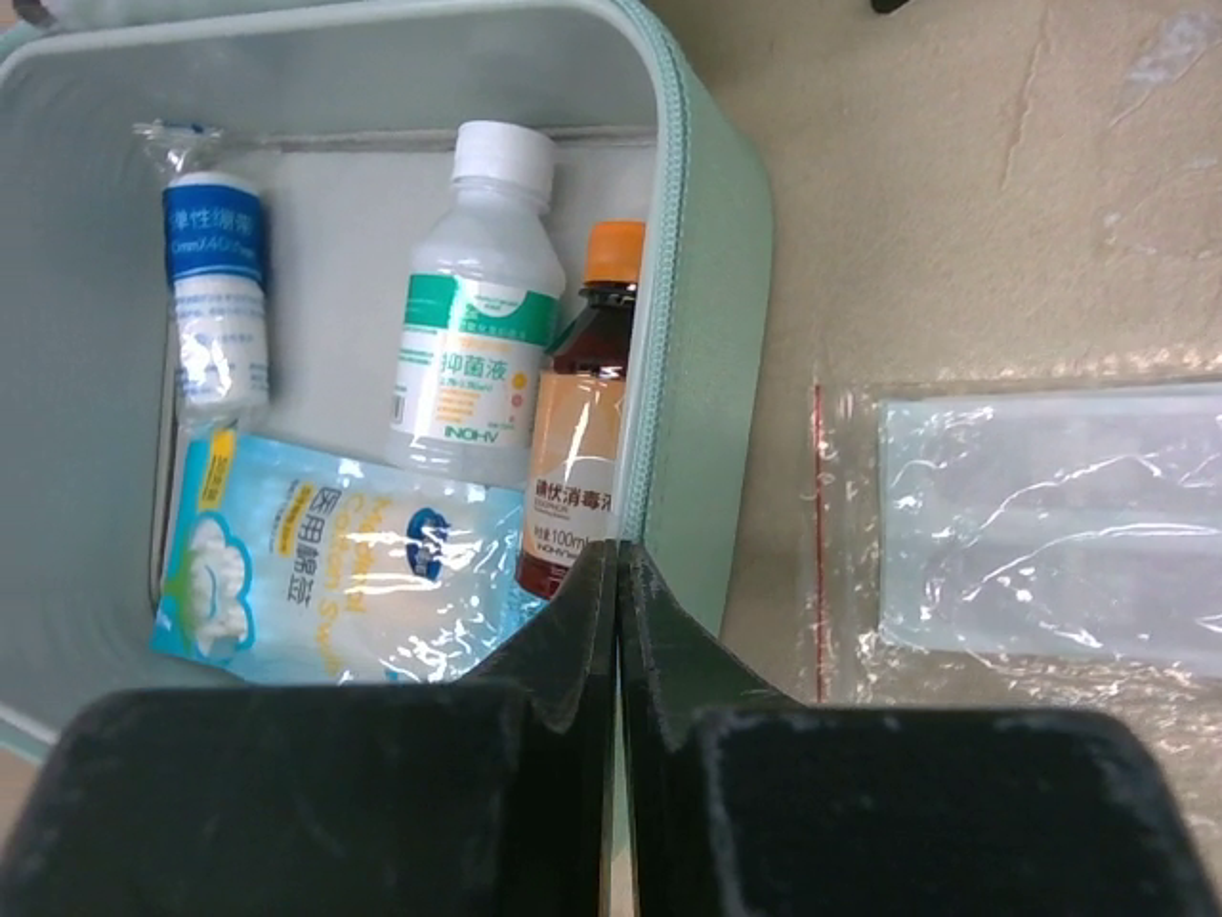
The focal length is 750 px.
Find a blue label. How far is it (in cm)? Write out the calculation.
Location: (214, 220)
Edge pixels: (214, 186), (214, 274)
Apparent span = 274 - 186 = 88 px
Physical span ≈ 3.2 cm
Distance from the camera = focal length · physical span / apparent span = 750 · 3.2 / 88 = 27.3 cm
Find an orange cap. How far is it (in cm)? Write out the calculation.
Location: (617, 243)
Edge pixels: (613, 281), (616, 221)
Apparent span = √((616 - 613)² + (281 - 221)²) = 60 px
Physical span ≈ 1.5 cm
Distance from the camera = focal length · physical span / apparent span = 750 · 1.5 / 60 = 18.8 cm
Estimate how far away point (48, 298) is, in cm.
25.8
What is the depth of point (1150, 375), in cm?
18.2
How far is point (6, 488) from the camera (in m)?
0.256
